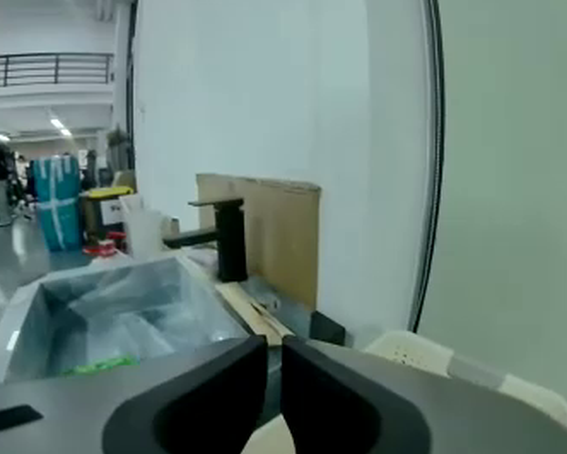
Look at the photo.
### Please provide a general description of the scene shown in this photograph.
The photograph shows a grey basin with a black tap beside it, set against a white wall with a piece of brown cardboard leaning on it. Dark gripper fingers are visible at the bottom edge, and a light-coloured perforated plastic container stands at the lower right. In the background on the left is a large indoor space with a blue wrapped object, a dark bin with a yellow top and an upper level with a railing.

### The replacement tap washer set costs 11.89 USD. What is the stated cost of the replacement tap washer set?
11.89 USD

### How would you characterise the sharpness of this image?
Somewhat soft and blurry

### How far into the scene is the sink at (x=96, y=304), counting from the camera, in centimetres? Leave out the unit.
54.4

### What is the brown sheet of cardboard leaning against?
The white wall

